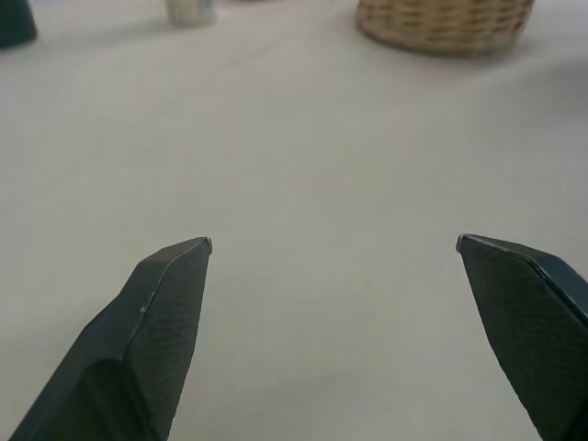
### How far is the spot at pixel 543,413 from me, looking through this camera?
2.7 in

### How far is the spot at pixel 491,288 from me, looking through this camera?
3.4 in

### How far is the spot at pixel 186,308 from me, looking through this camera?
3.2 in

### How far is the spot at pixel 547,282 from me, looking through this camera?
2.7 in

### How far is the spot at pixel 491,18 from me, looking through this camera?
13.9 in

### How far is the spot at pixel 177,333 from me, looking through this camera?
2.9 in

